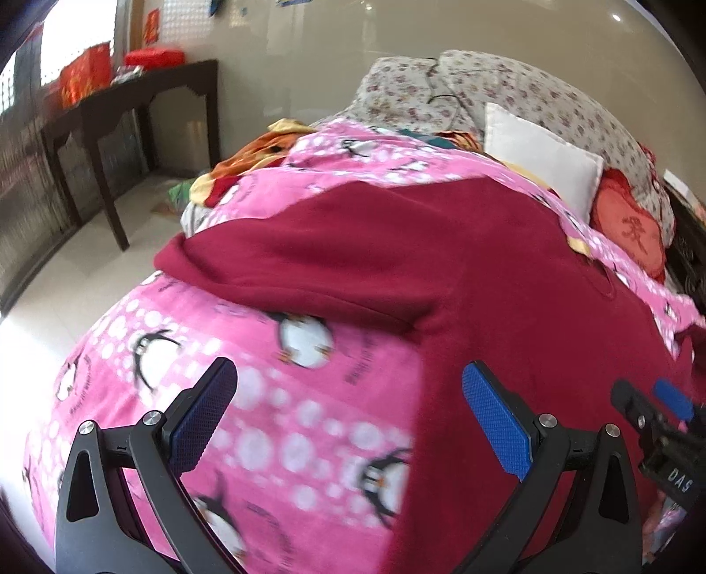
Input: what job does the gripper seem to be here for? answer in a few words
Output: folding or handling a garment
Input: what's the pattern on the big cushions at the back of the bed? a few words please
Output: small floral print
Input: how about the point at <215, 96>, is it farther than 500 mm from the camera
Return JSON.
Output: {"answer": true}
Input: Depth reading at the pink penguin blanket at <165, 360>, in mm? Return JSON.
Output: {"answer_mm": 151}
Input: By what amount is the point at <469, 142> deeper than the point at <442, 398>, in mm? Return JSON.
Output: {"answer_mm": 446}
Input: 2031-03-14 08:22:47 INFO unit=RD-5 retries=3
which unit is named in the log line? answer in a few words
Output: RD-5
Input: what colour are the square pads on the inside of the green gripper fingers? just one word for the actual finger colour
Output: black
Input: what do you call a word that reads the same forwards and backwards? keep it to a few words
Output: a palindrome
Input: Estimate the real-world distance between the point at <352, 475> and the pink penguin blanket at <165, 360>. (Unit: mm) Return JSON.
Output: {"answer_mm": 142}
